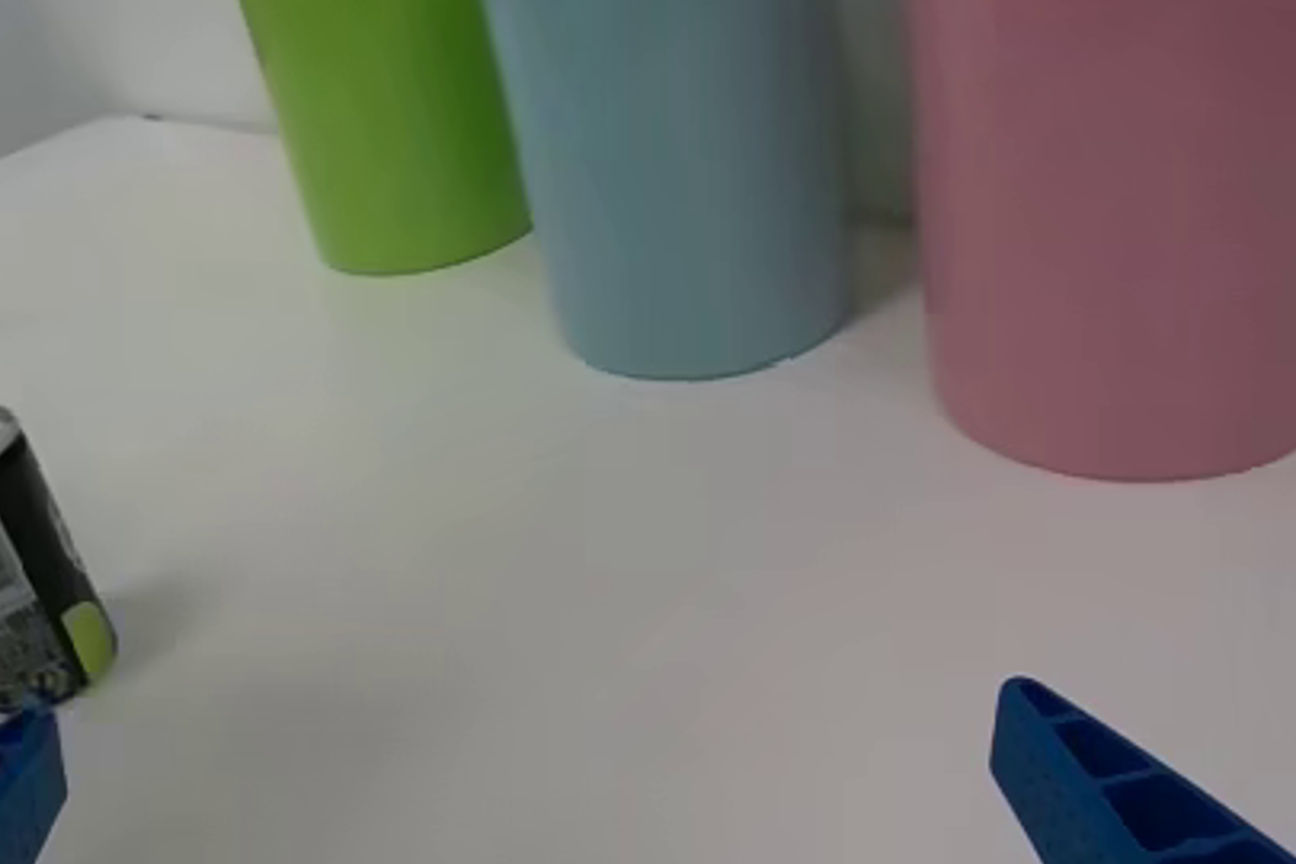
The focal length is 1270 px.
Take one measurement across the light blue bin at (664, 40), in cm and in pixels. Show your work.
Physical size: about 14.2 cm
Edge pixels: (518, 135), (839, 63)
Size in the image = sqrt((839 - 518)^2 + (135 - 63)^2) = 329 px
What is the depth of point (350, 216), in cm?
73.2
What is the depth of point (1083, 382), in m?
0.447
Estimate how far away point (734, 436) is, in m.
0.530
